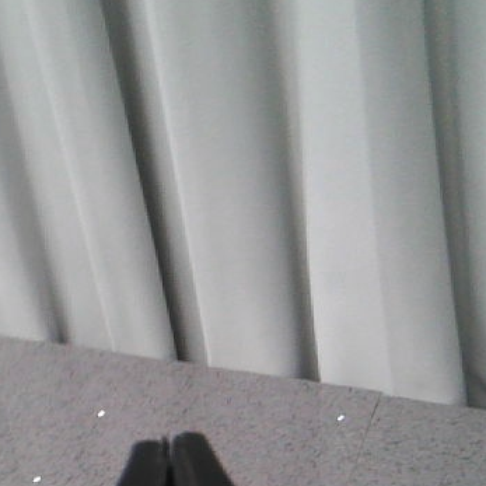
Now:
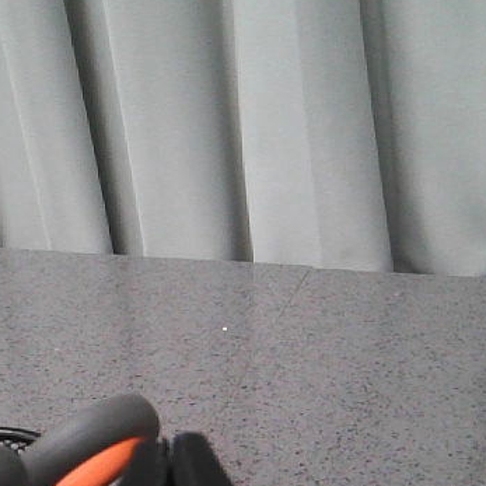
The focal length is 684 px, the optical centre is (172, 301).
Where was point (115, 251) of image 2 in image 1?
[179, 357]
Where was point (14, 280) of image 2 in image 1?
[82, 396]
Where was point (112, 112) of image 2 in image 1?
[175, 228]
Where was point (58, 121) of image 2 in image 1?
[121, 238]
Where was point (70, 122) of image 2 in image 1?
[133, 239]
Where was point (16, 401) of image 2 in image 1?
out of view
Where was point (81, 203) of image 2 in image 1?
[145, 312]
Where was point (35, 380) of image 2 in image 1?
out of view
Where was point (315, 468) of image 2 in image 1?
out of view
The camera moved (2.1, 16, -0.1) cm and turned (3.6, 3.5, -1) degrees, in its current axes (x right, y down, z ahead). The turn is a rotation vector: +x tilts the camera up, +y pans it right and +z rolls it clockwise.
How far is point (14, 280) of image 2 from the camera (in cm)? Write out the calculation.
Same point in image 1: (82, 396)
Lens distortion: small
Corrected for the turn = (82, 396) rotated by (-3.6, -3.5, 1) degrees = (36, 439)
Parallax in y = 439 − 280 = 159 px
Pixels from centre = 439 − 301 = 138 px
Depth = (focal length × move down − pixels from centre × move ahead) / parallax = (684 × 16 − 138 × (-0.1)) / 159 = (10944 − (-13.8)) / 159 = 10957.8 / 159 = 68.9 cm
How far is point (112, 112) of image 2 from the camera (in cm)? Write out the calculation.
Same point in image 1: (175, 228)
Lens distortion: small
Corrected for the turn = (175, 228) rotated by (-3.6, -3.5, 1) degrees = (134, 271)
Parallax in y = 271 − 112 = 159 px
Pixels from centre = 271 − 301 = -30 px
Depth = (focal length × move down − pixels from centre × move ahead) / parallax = (684 × 16 − (-30) × (-0.1)) / 159 = (10944 − 3) / 159 = 10941 / 159 = 68.8 cm
